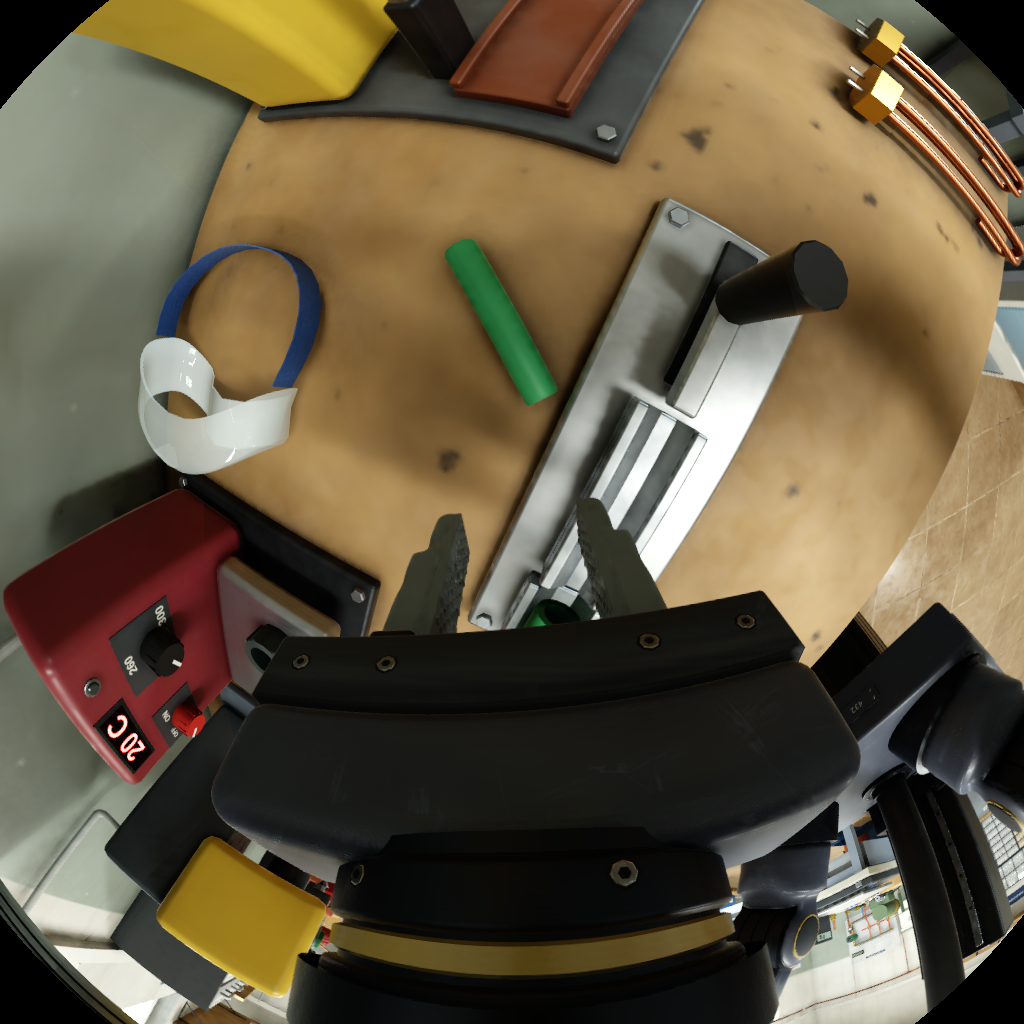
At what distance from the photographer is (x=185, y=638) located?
23.1 centimetres

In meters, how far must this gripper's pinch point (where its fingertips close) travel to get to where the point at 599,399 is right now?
0.086

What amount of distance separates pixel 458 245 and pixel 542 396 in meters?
0.096

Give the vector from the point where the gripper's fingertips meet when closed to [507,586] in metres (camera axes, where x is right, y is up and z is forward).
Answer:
(-0.007, -0.042, 0.089)

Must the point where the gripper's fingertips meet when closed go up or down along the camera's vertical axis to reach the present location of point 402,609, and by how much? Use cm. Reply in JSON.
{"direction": "down", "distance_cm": 2.1}

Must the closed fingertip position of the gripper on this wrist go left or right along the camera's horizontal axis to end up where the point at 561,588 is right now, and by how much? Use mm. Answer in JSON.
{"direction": "right", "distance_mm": 27}

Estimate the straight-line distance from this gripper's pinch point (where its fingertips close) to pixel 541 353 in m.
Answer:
0.106

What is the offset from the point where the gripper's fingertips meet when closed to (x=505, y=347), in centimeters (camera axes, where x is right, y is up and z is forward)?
(-0.7, 9.2, 2.9)

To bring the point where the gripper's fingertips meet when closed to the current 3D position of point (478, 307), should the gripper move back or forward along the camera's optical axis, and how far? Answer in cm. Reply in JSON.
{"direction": "forward", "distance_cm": 2.4}

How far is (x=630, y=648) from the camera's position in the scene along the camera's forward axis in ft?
0.218

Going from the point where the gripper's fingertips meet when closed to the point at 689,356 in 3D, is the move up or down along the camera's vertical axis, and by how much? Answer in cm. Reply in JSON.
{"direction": "up", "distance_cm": 7.9}

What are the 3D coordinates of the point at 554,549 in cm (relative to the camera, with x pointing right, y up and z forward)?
(2.5, -2.2, 22.6)

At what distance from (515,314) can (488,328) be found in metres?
0.016

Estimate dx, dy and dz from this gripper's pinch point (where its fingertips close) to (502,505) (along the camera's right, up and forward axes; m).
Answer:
(-0.010, 0.010, 0.084)

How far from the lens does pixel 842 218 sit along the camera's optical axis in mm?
132

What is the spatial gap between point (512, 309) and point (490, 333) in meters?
0.018

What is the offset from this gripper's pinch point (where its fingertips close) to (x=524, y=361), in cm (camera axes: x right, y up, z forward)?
(0.3, 8.4, 3.0)

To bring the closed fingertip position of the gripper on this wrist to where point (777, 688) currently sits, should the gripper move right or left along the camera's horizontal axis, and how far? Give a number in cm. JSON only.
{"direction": "right", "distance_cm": 4.0}

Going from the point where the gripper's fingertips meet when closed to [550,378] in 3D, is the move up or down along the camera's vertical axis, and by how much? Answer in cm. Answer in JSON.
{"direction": "up", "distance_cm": 7.7}

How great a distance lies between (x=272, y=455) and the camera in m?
0.268
